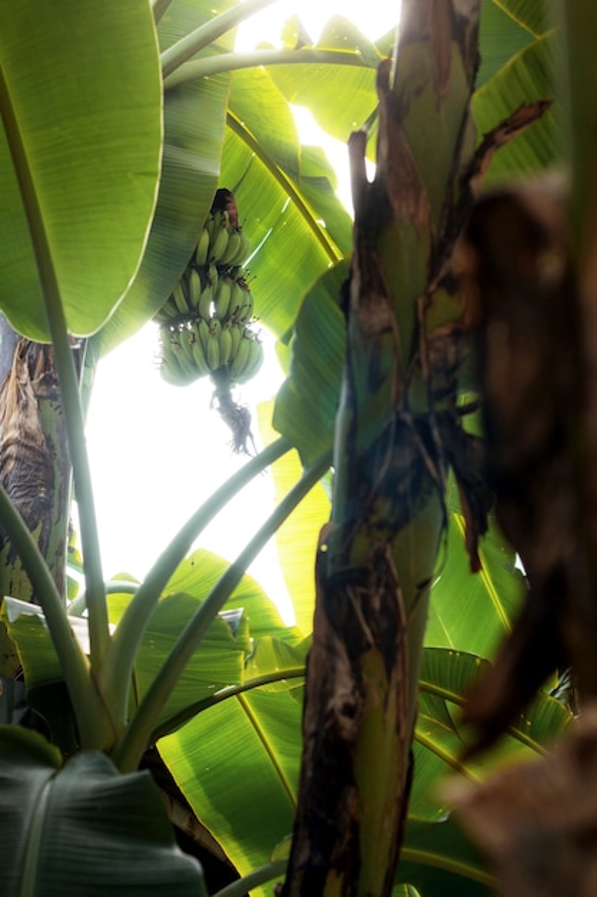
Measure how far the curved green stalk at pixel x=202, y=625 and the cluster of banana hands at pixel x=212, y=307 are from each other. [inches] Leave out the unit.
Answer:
53.2
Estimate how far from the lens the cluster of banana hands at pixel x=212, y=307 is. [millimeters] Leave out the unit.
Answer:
3879
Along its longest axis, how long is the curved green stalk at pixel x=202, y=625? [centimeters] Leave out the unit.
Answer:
72.7
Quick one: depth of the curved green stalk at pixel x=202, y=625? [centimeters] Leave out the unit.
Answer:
274.3
